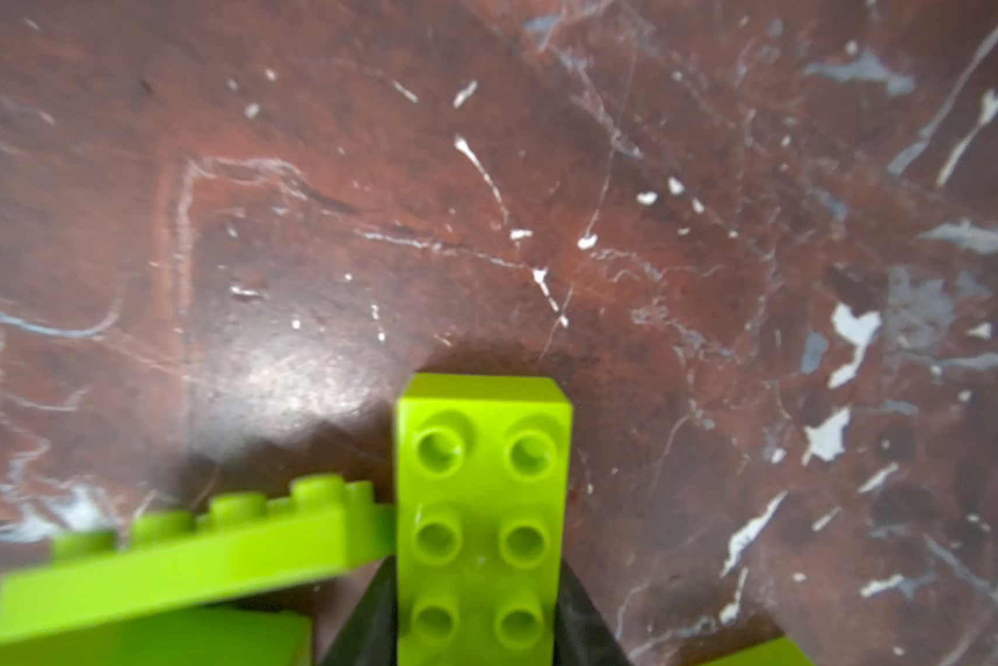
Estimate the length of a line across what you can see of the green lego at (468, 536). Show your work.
Real size: about 3.1 cm
Endpoints: (398, 534), (560, 539)
Size in the image = sqrt((560 - 398)^2 + (539 - 534)^2) = 162 px
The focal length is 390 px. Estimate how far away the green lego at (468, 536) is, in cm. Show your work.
Distance = focal length * real size / size in the image = 390 * 3.1 / 162 = 7.5 cm
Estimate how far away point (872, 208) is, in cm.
8.3
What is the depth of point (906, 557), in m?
0.10
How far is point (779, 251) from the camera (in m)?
0.09
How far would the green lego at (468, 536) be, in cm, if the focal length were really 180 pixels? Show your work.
Distance = focal length * real size / size in the image = 180 * 3.1 / 162 = 3.4 cm
